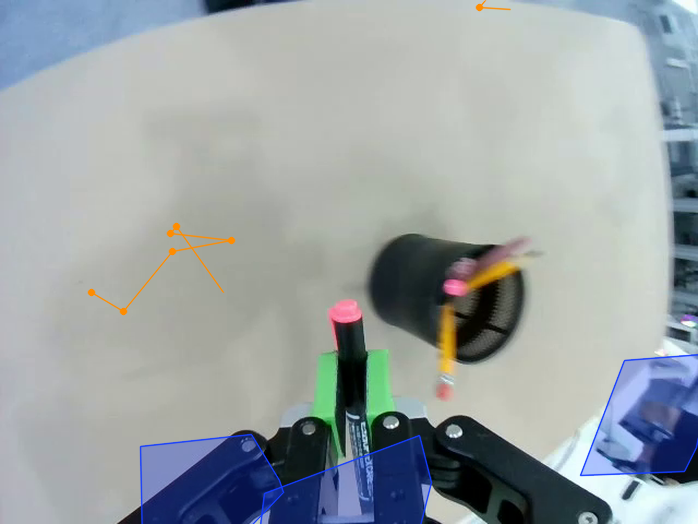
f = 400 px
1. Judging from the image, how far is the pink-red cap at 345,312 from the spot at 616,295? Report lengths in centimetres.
51.7 cm
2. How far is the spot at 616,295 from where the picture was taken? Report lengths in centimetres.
48.1 cm
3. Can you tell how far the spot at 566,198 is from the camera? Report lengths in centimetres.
40.5 cm
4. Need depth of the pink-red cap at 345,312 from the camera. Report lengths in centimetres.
13.9 cm
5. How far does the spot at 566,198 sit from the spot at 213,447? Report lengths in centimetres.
44.5 cm
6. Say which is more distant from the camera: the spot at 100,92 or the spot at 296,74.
the spot at 296,74
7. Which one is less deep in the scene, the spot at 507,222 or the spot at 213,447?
the spot at 213,447
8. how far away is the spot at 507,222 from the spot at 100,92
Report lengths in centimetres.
37.7 cm
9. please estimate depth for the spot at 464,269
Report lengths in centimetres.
22.8 cm
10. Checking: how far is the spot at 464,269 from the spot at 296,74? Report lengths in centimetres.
18.9 cm
